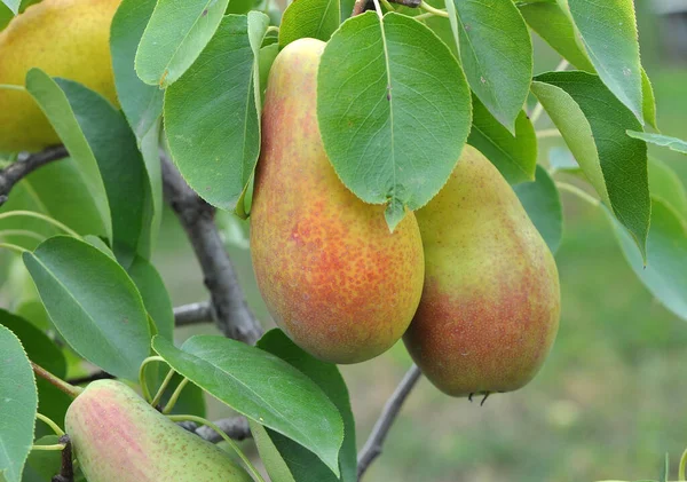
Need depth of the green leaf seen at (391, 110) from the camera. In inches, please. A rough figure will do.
About 19 in from the camera.
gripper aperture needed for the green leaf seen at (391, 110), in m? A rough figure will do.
My estimate is 0.05 m.
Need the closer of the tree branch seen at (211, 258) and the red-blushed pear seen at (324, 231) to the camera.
the red-blushed pear
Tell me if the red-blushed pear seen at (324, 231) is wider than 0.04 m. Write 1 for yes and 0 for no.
1
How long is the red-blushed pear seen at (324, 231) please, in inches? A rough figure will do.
I'd put the red-blushed pear seen at (324, 231) at 4 in.
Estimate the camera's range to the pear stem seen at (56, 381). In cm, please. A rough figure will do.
52 cm.
